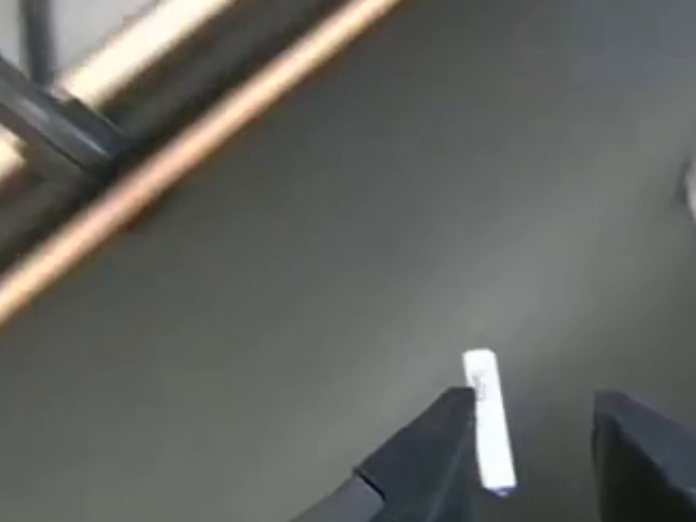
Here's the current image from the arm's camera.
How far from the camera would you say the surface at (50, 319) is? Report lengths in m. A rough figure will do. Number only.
0.24
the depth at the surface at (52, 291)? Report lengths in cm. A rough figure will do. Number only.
25
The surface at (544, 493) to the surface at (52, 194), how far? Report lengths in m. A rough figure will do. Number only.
0.18
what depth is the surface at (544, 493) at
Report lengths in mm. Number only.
200
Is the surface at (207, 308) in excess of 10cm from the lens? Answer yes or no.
yes
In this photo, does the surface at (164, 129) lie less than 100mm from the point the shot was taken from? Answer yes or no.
no
